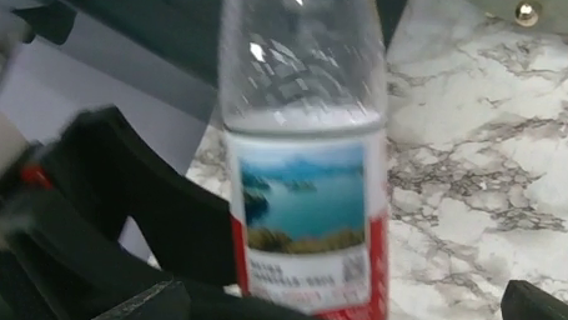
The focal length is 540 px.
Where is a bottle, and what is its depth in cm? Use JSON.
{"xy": [301, 45], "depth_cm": 19.3}
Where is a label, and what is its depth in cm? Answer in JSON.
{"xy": [308, 199], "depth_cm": 19.9}
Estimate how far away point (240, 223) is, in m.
0.213
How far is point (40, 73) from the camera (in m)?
0.654
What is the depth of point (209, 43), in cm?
44.6
